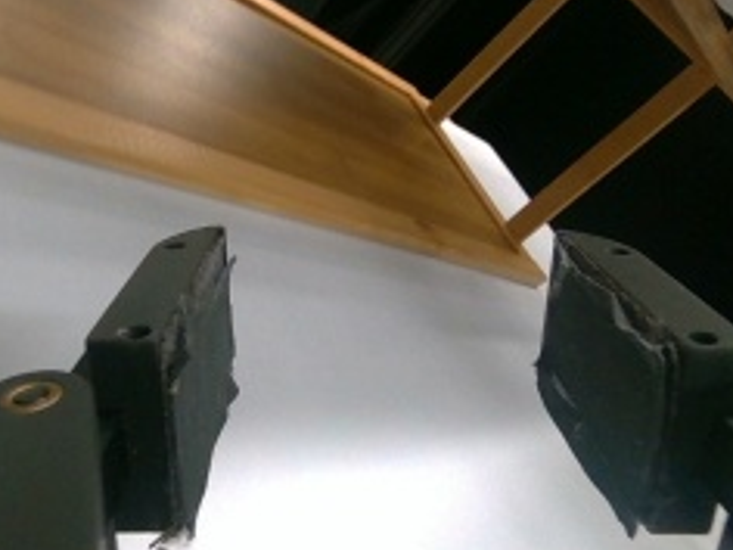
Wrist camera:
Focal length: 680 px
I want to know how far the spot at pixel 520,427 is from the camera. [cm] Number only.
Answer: 35
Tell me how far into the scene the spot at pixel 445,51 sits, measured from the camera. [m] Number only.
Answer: 1.76
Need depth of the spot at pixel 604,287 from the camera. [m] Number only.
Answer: 0.10
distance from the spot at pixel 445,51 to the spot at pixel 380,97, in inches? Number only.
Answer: 52
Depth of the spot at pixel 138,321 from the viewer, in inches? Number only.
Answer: 3
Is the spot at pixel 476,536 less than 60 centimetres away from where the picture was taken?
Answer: yes
